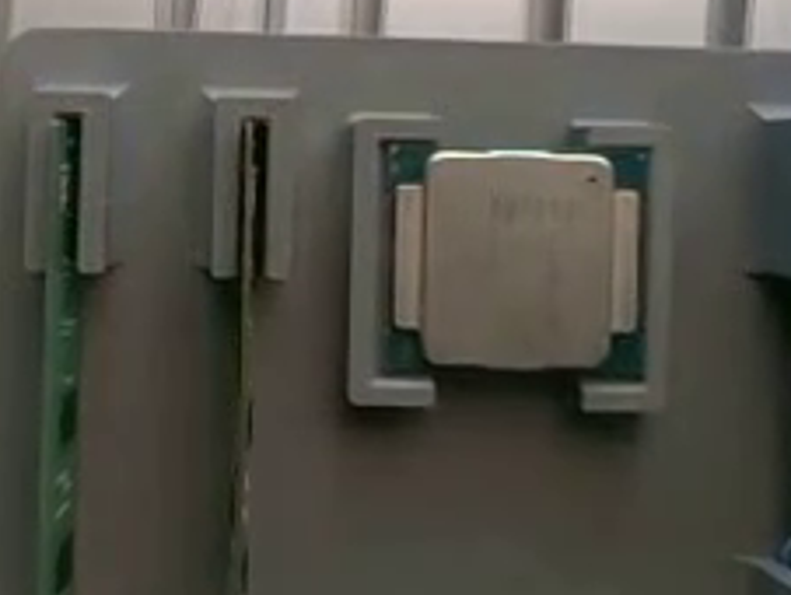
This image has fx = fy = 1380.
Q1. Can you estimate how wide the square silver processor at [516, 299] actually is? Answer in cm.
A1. 3.7

